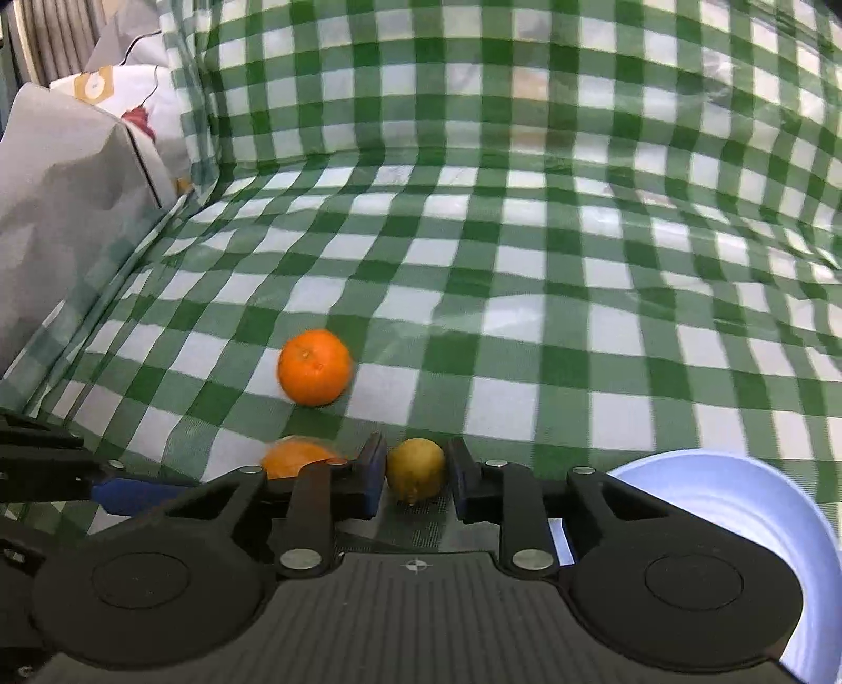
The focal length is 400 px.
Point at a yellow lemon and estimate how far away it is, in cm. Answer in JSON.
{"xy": [415, 469], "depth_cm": 13.0}
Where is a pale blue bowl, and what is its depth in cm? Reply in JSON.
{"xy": [737, 505], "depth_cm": 12.6}
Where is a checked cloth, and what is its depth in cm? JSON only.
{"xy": [526, 262], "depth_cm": 25.6}
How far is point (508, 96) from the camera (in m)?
0.30
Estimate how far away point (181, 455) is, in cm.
18.0
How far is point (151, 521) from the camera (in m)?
0.06
